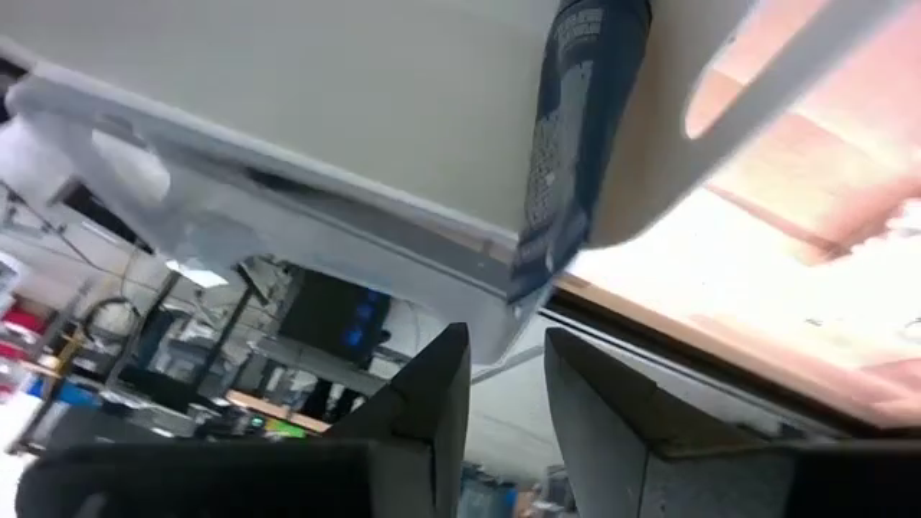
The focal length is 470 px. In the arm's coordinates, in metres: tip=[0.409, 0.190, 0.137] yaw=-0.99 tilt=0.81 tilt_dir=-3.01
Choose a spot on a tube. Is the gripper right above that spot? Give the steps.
Tube: pixel (572, 130)
Going straight down, the gripper lands at: (537, 274)
Offset right in the image ≈ -0.005 m, ignoring height (the point only appears right of the landing spot because of the viewpoint)
Offset up in the image ≈ 0.022 m
Image right, in the arm's axes = (cos(yaw), sin(yaw)) = (cos(-0.99), sin(-0.99)) = (0.549, -0.836)
Image up, in the arm's axes = (-sin(yaw), cos(yaw)) = (0.836, 0.549)
Move = offset right * image right + offset up * image up = -0.005 * (0.549, -0.836) + 0.022 * (0.836, 0.549) = (0.016, 0.016) m
New position = tip + move = (0.409, 0.190) + (0.016, 0.016) = (0.425, 0.206) m
Length of the move = sqrt(0.016^2 + 0.016^2) = 0.023 m
Lined up (within 0.02 m)? 0.023 >= 0.02, so no
